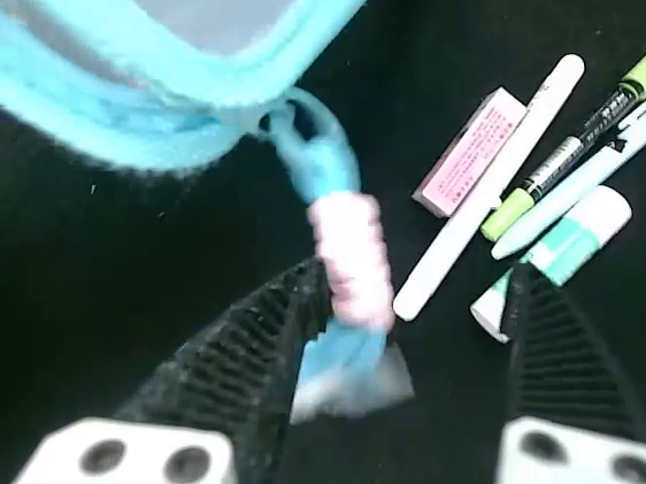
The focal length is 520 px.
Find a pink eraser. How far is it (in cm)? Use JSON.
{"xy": [464, 152], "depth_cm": 22.5}
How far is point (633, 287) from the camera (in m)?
0.248
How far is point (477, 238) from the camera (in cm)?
23.6
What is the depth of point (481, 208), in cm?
22.9
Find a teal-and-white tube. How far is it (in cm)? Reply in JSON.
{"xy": [551, 259], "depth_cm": 22.4}
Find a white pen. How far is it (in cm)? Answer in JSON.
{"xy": [493, 197], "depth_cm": 23.2}
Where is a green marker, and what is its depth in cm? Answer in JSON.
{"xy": [586, 140], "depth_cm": 24.1}
